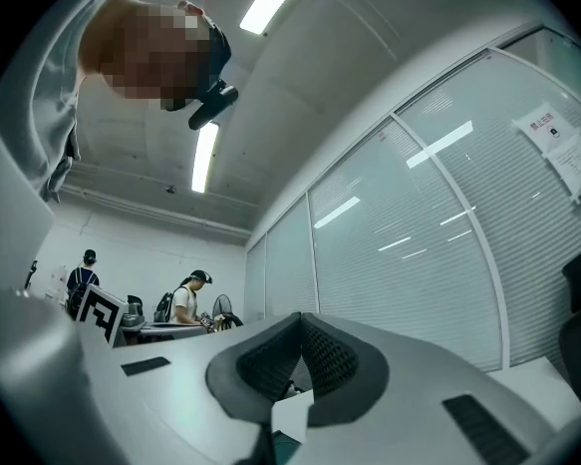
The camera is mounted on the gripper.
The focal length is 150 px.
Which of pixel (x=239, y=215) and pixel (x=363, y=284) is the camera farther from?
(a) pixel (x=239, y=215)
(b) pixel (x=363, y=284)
(a) pixel (x=239, y=215)

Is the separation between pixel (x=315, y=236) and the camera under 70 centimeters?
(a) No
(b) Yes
(a) No

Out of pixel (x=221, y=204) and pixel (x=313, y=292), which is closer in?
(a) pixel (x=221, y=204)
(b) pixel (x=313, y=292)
(b) pixel (x=313, y=292)

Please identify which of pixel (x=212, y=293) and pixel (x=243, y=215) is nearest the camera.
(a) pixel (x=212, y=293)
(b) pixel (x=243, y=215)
(a) pixel (x=212, y=293)

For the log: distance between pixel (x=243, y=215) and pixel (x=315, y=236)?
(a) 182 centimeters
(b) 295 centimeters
(b) 295 centimeters

